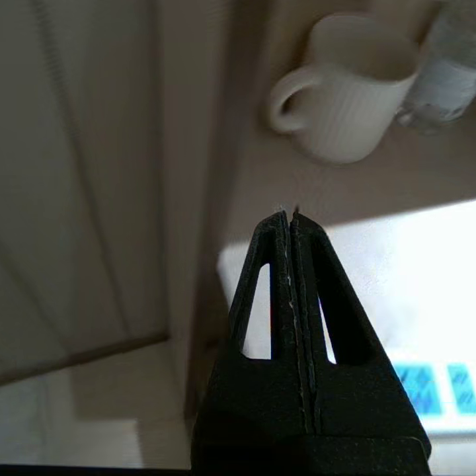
**Let me know whether the white ribbed mug located at (342, 111) exceeds 5.7 cm in width.**
yep

**camera to the white ribbed mug located at (342, 111) distance pls
Measure in centimetres.**
35.1

